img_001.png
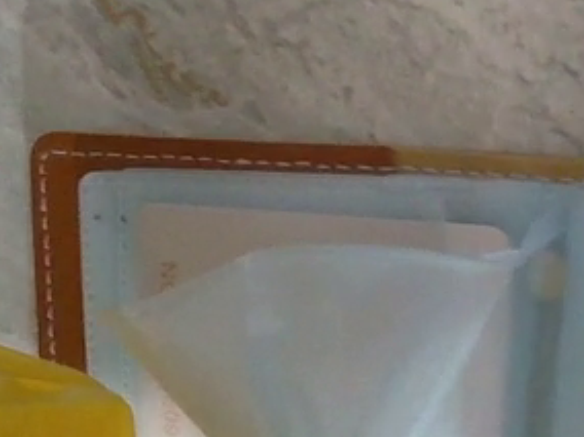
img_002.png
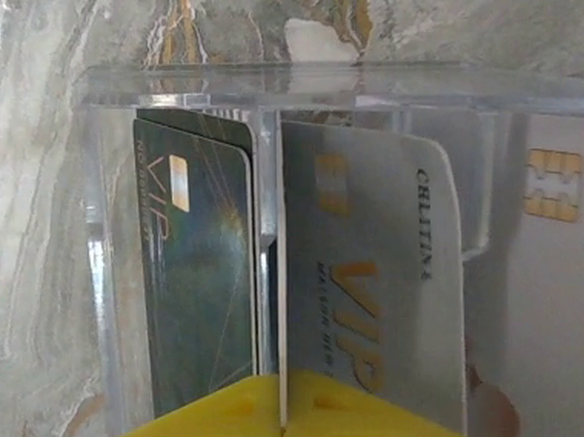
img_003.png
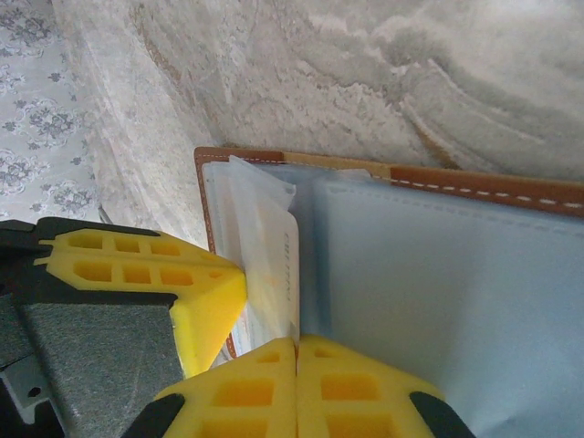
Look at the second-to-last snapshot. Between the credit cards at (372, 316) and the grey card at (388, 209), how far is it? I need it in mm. The grey card at (388, 209) and the credit cards at (372, 316) sit about 19 millimetres from each other.
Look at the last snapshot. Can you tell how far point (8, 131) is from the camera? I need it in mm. Seen from the camera, point (8, 131) lies at a depth of 465 millimetres.
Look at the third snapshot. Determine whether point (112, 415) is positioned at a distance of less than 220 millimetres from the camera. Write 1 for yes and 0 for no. 1
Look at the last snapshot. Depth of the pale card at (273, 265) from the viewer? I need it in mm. The camera sees the pale card at (273, 265) at a depth of 100 millimetres.
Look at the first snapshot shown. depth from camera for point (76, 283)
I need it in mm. The distance from the camera to point (76, 283) is 137 millimetres.
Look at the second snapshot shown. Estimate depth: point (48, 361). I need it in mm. Point (48, 361) lies at roughly 168 millimetres from the camera.
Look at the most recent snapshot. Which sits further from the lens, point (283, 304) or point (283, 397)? Between point (283, 397) and point (283, 304), the greater distance from the camera belongs to point (283, 304).
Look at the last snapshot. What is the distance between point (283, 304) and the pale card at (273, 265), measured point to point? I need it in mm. The 3D distance between point (283, 304) and the pale card at (273, 265) comes to 11 millimetres.
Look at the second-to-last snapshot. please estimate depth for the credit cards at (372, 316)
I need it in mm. The camera sees the credit cards at (372, 316) at a depth of 106 millimetres.
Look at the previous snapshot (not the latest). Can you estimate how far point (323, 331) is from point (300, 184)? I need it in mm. Point (300, 184) and point (323, 331) sit about 28 millimetres from each other.
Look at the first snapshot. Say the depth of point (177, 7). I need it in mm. Seen from the camera, point (177, 7) lies at a depth of 122 millimetres.
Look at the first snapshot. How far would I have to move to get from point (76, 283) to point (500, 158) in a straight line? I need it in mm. The distance separating point (76, 283) and point (500, 158) is roughly 74 millimetres.
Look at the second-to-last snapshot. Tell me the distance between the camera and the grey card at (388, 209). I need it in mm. The depth of the grey card at (388, 209) is 100 millimetres.
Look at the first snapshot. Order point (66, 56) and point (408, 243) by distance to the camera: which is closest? Measured from the camera, the closer of point (66, 56) and point (408, 243) is point (408, 243).
